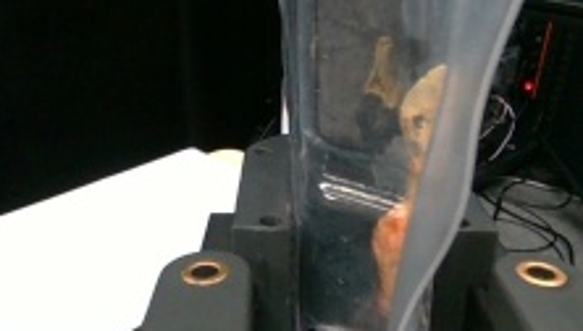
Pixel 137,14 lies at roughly 1198 mm from the camera.
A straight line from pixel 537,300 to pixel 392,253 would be 18 mm long.
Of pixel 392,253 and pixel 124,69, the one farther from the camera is pixel 124,69.
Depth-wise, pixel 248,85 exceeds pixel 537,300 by 1405 mm.
